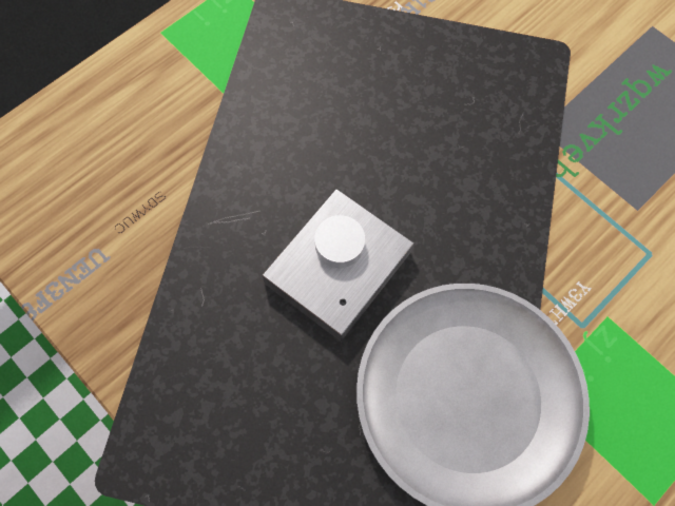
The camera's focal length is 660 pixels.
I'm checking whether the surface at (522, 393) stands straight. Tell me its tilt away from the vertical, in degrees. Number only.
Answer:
90
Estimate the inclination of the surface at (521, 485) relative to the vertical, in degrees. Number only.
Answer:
63
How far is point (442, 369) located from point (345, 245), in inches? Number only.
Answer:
4
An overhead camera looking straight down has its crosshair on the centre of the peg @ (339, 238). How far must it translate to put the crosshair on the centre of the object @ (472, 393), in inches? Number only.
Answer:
5
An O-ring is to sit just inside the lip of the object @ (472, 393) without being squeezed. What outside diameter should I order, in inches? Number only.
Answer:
5
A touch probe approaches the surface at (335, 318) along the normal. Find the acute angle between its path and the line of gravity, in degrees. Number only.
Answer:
0
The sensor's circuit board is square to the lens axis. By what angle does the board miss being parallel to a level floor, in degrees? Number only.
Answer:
21
